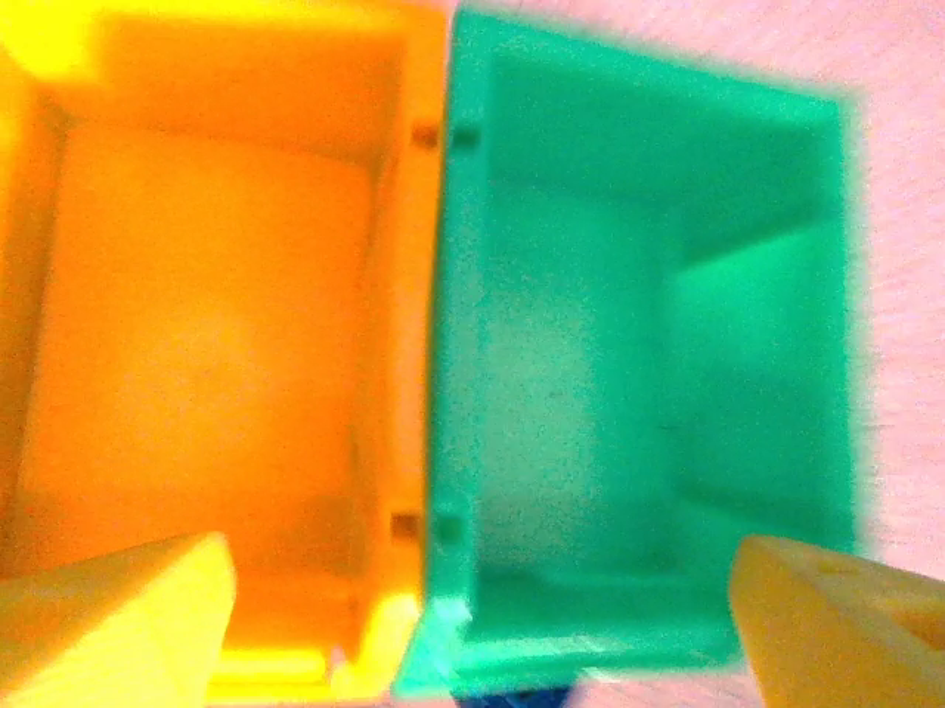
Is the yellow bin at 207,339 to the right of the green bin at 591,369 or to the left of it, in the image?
left
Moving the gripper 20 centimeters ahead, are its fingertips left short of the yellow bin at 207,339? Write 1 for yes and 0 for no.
0
